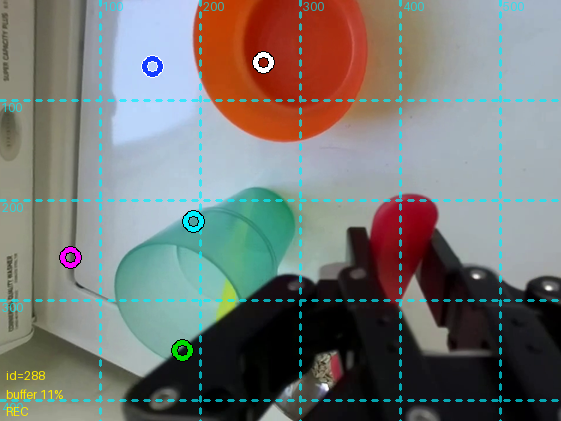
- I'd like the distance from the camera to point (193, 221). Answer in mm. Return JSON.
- {"result_mm": 276}
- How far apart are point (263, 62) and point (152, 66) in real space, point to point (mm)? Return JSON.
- {"result_mm": 98}
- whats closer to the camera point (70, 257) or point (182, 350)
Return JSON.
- {"result": "point (182, 350)"}
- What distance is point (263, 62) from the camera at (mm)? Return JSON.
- {"result_mm": 328}
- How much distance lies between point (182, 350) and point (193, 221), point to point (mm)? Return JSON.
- {"result_mm": 184}
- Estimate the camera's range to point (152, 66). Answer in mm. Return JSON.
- {"result_mm": 363}
